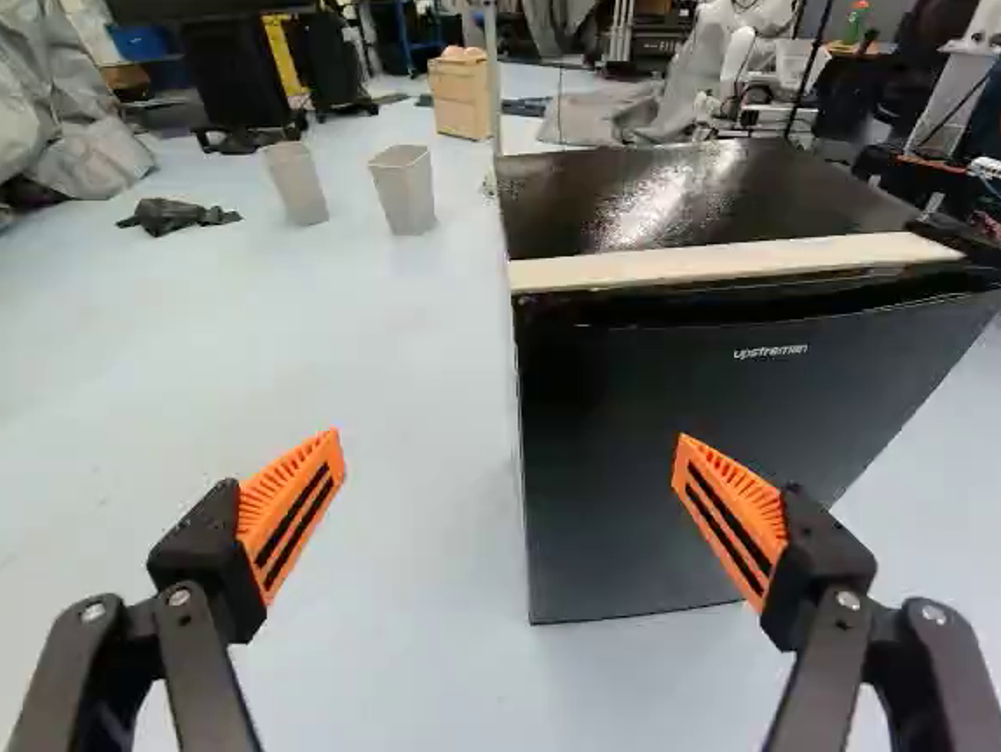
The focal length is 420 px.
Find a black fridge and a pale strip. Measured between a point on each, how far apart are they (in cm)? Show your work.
Black fridge: pixel (794, 367), depth ≈ 41.1 cm
Pale strip: pixel (689, 264), depth ≈ 38.5 cm
Gap across the image ≈ 15.0 cm
Depth gap = 41.1 - 38.5 = 2.6 cm
Distance = √(gap across the image² + depth gap²) = √(15.0² + 2.6²) = 15.2 cm
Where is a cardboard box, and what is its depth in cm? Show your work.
Pixel: (459, 81)
Opposite edges: (457, 60), (462, 137)
Apparent span = √((462 - 457)² + (137 - 60)²) = 77 px
True span ≈ 62.8 cm
Distance = focal length · true span / apparent span = 420 · 62.8 / 77 = 342.5 cm
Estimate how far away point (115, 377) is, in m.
1.532
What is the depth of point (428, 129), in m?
4.176
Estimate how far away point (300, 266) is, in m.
2.122
